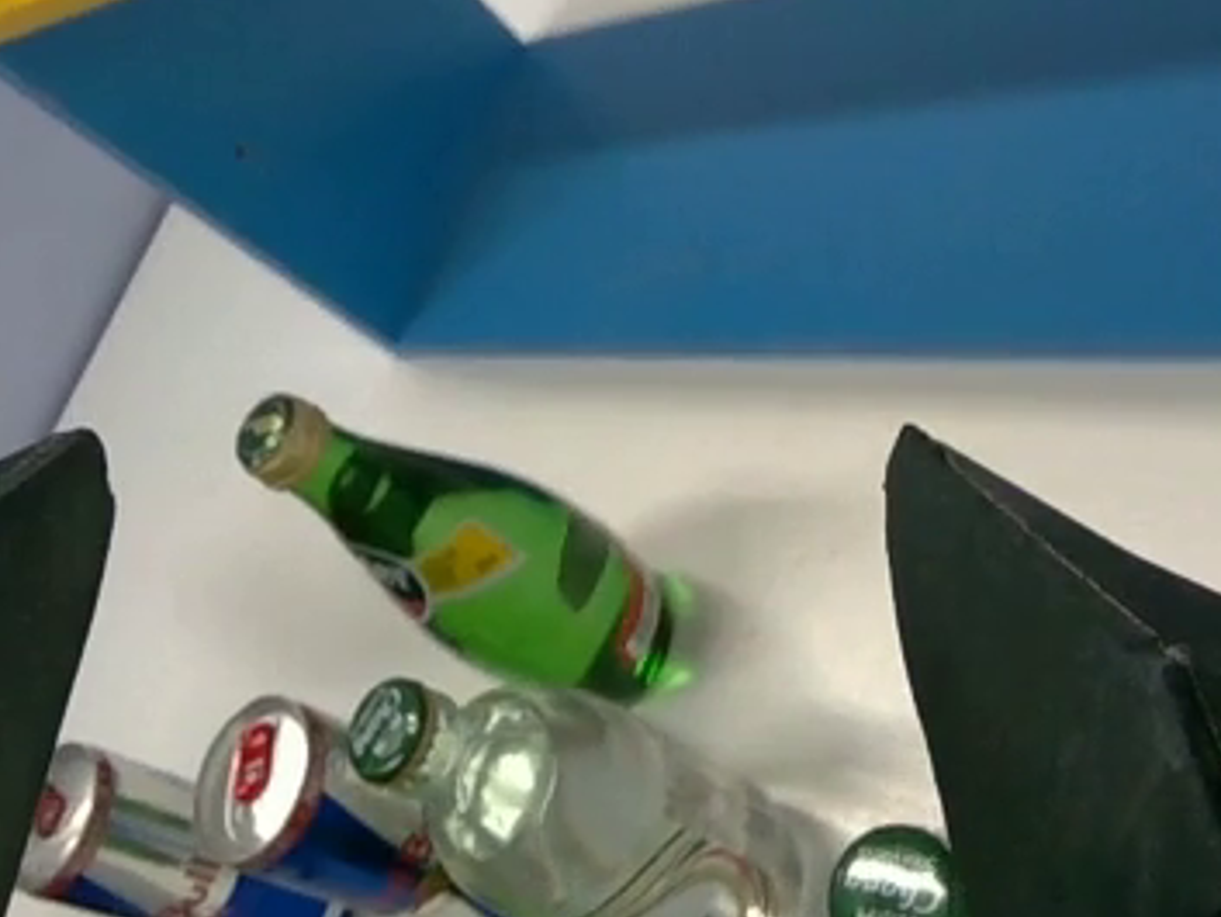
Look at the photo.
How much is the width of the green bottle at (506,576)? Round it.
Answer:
0.06 m
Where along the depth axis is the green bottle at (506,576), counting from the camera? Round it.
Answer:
0.45 m
